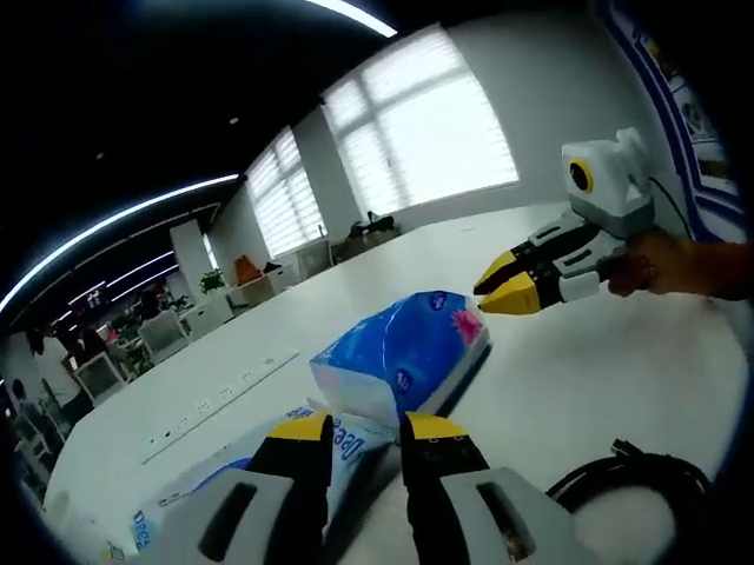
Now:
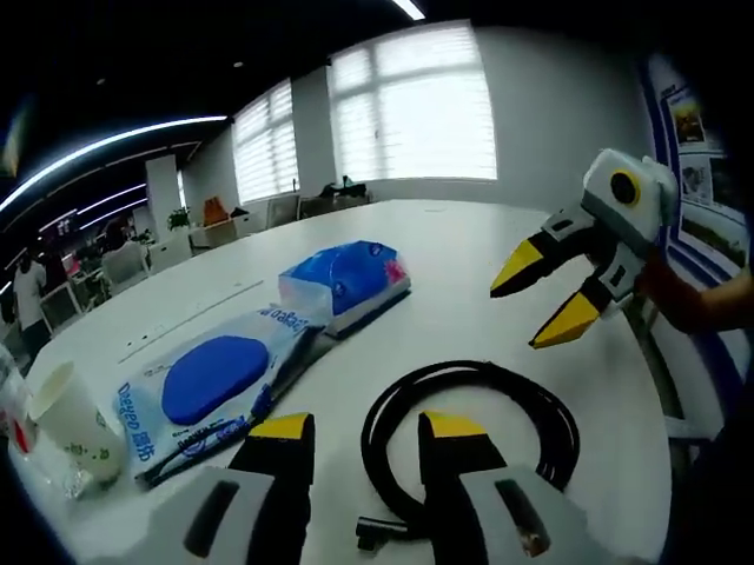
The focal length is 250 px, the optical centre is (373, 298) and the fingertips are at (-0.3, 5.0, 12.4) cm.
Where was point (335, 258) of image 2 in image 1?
[388, 325]
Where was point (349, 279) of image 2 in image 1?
[412, 360]
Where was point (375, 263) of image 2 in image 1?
[440, 319]
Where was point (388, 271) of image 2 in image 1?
[459, 327]
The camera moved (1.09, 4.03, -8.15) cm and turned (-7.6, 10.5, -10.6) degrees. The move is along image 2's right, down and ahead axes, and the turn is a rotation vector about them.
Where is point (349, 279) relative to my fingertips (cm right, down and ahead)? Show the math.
Match in image 1: (412, 360)
Lens distortion: small
With the camera's turn undone = (412, 360) rotated by (7.6, -10.5, 10.6) degrees = (357, 327)
Disparity in y = 327 - 279 = 48 px
Pixels from centre = 327 - 298 = 29 px
Depth = (focal length · move down - pixels from centre · move ahead) / disparity = (250 · 4.03 - 29 · (-8.15)) / 48 = (1007.5 - (-236.35)) / 48 = 1243.85 / 48 = 25.9 cm
Right of the camera = (x - centre x) · depth / focal length = (349 - 373) · 25.9 / 250 = -2.5 cm
Down from the camera = (y - centre y) · depth / focal length = (279 - 298) · 25.9 / 250 = -2.0 cm
Offset = (right, down, depth) - fingertips = (-2.5, -2.0, 25.9) - (-0.3, 5.0, 12.4) = (-2.2, -7.0, 13.5) cm
Between the fingers? no
